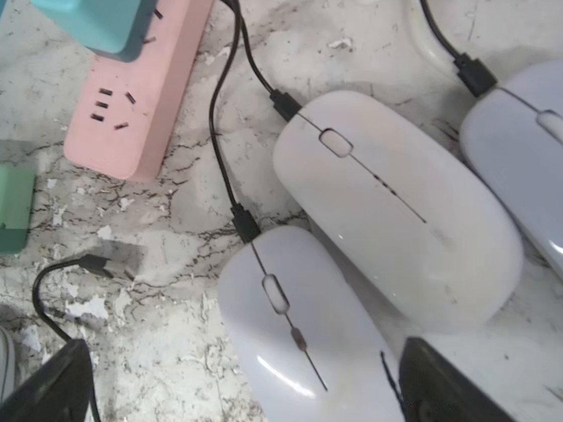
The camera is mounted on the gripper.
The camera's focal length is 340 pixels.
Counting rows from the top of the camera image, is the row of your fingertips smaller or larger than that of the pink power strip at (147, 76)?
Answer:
larger
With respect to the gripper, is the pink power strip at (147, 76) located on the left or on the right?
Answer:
left
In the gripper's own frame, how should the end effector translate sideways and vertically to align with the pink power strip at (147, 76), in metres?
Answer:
left by 0.045, up by 0.051
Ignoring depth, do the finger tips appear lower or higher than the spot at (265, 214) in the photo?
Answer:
lower
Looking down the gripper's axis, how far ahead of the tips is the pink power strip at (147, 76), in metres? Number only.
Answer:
0.103
